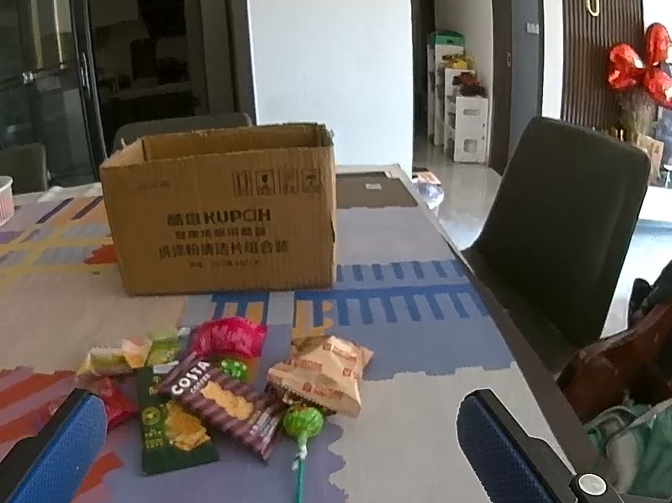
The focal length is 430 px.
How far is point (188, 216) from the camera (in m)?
0.408
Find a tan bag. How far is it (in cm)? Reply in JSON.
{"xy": [325, 366], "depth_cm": 29.0}
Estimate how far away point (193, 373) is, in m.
0.296
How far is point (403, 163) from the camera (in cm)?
159.8
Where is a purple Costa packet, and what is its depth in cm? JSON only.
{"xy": [225, 398], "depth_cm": 28.5}
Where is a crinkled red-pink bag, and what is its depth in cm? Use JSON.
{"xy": [228, 337], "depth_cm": 34.2}
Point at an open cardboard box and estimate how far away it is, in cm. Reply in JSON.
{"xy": [225, 217], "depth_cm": 40.7}
